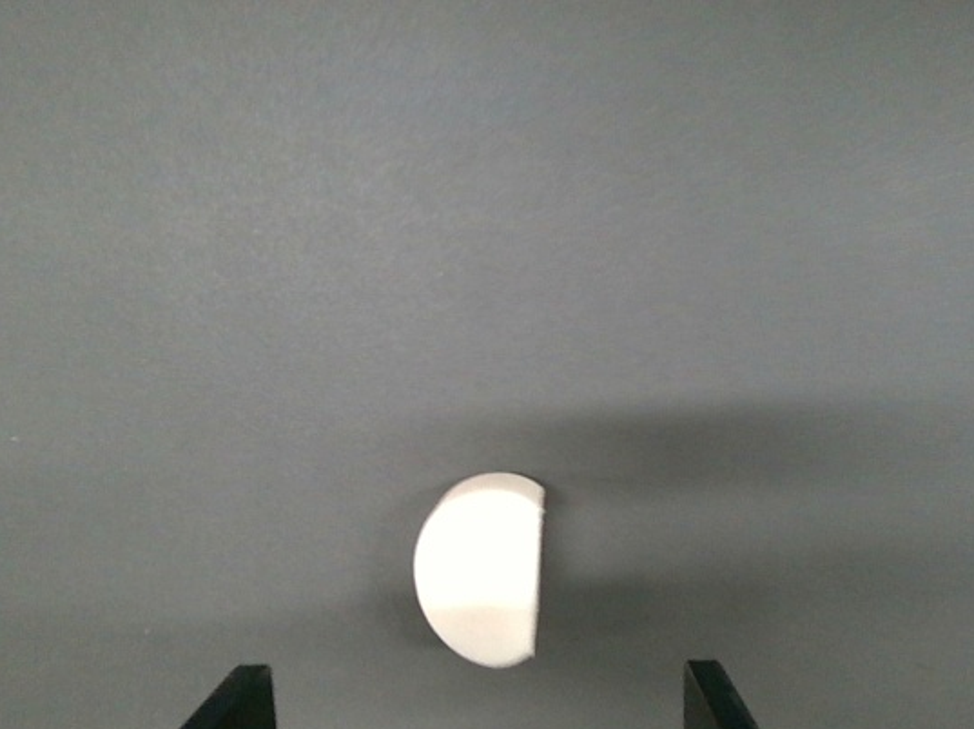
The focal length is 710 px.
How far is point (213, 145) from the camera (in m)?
0.241
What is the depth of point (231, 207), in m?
0.245
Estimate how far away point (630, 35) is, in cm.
23.7
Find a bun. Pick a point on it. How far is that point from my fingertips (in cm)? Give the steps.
Where the fingertips would meet: pixel (482, 708), depth ≈ 16.4 cm
Bun: pixel (479, 570), depth ≈ 23.4 cm
Forward = object depth - fingertip depth = 23.4 - 16.4 = 7.0 cm
Right of the fingertips ≈ -0.5 cm
Down from the fingertips ≈ -2.0 cm
Straight-line distance = sqrt(forward^2 + right^2 + down^2) = sqrt(7.0^2 + (-0.5)^2 + (-2.0)^2) = 7.3 cm
